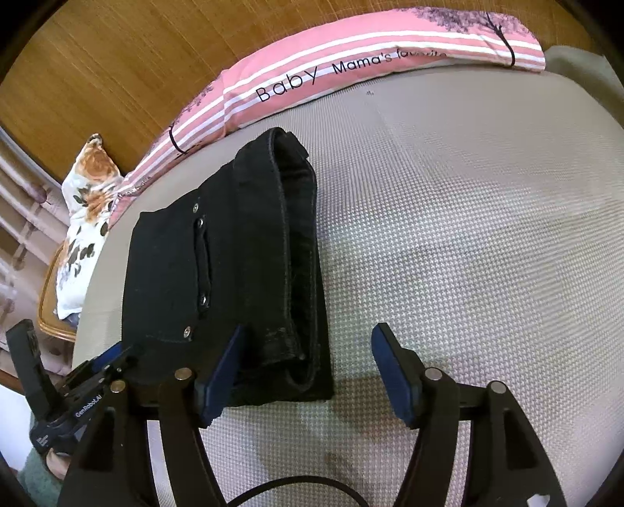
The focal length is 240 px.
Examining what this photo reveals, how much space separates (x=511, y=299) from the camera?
0.332ft

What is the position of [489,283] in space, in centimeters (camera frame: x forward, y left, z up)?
(11.2, -10.4, -1.1)

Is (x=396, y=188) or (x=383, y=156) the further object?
(x=383, y=156)

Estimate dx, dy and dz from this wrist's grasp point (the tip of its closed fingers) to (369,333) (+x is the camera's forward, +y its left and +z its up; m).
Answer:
(0.002, -0.033, -0.003)

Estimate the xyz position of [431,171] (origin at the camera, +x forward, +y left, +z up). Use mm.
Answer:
(161, -94, 73)

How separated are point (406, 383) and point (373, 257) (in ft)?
0.307

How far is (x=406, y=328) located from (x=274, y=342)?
2.82 inches

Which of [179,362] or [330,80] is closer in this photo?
[179,362]

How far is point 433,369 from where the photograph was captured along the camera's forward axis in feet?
0.246

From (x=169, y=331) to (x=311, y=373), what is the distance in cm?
13.3

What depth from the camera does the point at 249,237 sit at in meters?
0.135

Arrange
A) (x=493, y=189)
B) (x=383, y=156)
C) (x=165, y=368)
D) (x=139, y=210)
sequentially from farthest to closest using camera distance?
(x=139, y=210) > (x=383, y=156) > (x=165, y=368) > (x=493, y=189)

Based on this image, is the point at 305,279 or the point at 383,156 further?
the point at 383,156

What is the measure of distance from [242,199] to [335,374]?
120 millimetres

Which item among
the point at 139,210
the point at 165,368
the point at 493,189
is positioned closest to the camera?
the point at 493,189

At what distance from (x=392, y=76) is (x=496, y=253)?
0.959ft

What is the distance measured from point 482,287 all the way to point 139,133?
2.649 ft

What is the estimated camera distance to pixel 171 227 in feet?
0.713

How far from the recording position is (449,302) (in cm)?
11.9

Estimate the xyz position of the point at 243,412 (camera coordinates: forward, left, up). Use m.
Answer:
(0.139, 0.046, -0.101)

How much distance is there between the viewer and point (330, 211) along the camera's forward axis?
18.3 cm

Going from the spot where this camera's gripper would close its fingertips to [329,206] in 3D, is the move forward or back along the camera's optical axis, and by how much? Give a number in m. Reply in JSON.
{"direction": "forward", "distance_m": 0.057}

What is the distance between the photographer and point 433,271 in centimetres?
13.1

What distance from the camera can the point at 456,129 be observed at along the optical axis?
0.168 m

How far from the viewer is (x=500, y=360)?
0.092 metres

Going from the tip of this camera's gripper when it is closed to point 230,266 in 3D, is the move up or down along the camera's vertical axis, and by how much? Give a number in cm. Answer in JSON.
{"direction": "up", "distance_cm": 3.6}

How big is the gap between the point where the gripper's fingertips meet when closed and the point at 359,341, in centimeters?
2.8
